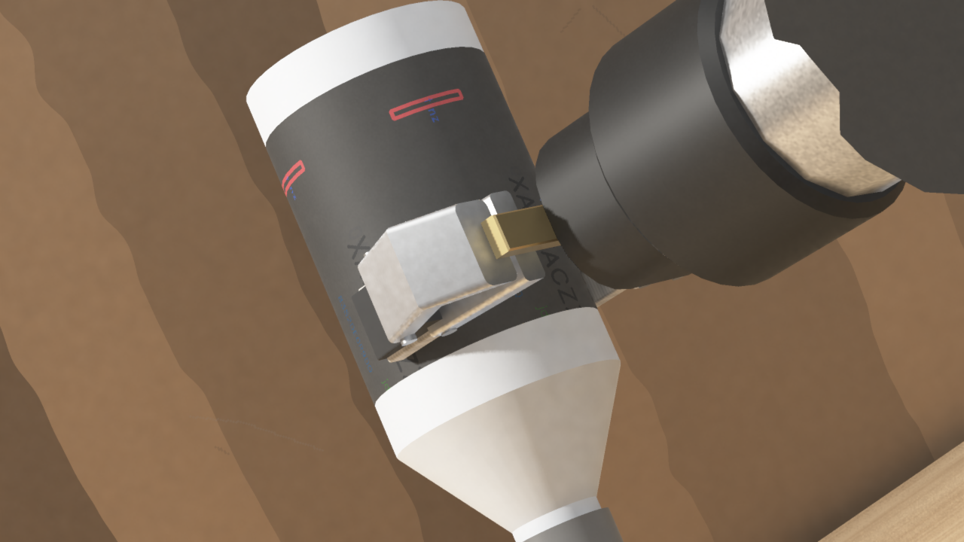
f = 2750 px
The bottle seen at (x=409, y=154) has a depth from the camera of 76.5 cm.
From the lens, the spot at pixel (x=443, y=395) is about 75.6 cm away.
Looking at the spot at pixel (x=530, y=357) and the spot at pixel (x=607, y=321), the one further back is the spot at pixel (x=607, y=321).
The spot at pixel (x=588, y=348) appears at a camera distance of 76.6 cm.
